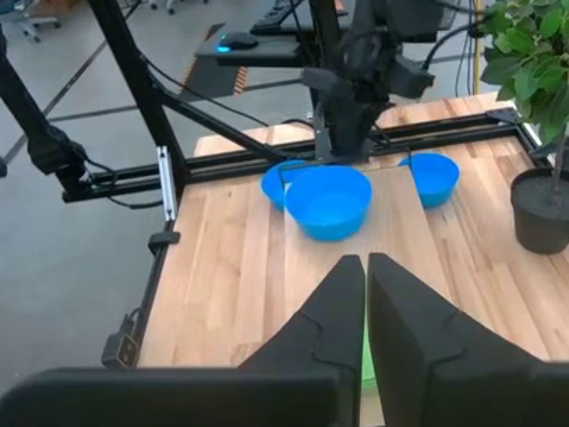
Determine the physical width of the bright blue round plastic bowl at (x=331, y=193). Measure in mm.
Looks like 111 millimeters.
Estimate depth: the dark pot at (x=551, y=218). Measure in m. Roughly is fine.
Depth: 0.65 meters.
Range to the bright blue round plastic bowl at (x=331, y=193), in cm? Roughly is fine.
Around 64 centimeters.
